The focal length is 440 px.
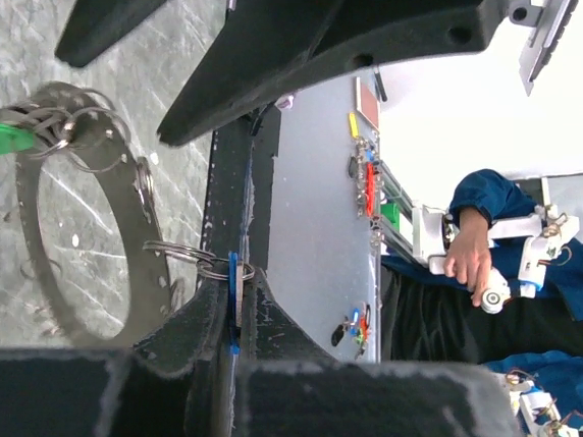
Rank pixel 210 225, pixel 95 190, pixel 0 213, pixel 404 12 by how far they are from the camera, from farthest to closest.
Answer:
pixel 210 225 > pixel 95 190 > pixel 0 213 > pixel 404 12

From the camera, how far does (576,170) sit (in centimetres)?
240.2

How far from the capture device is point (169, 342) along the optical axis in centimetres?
8.0

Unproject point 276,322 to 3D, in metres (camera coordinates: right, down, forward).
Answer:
(-0.003, 0.022, 0.093)

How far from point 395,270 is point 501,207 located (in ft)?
0.97

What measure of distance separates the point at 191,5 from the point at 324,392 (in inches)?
18.67

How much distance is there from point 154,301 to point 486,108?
1.63 m

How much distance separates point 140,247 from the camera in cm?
14.8

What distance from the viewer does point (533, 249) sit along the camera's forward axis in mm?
1040

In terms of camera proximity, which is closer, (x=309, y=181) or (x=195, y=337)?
(x=195, y=337)

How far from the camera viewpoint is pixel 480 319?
3.567ft

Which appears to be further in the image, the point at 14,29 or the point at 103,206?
the point at 103,206

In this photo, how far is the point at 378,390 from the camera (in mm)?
33

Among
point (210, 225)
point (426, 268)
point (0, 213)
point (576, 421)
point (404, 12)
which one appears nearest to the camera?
point (404, 12)

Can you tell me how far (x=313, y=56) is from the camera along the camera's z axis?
151mm

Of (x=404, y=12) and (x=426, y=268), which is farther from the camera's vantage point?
(x=426, y=268)

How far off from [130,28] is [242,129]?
1.224 ft

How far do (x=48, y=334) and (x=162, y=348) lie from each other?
24.3 centimetres

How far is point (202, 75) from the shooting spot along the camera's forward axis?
17.2 cm

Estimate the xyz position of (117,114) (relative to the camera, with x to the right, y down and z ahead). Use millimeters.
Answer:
(-137, -82, 336)

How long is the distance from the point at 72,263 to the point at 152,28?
222mm

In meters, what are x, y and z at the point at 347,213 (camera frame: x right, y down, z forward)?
(0.095, -0.009, 0.776)

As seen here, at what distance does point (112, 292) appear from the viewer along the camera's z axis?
1.049 ft
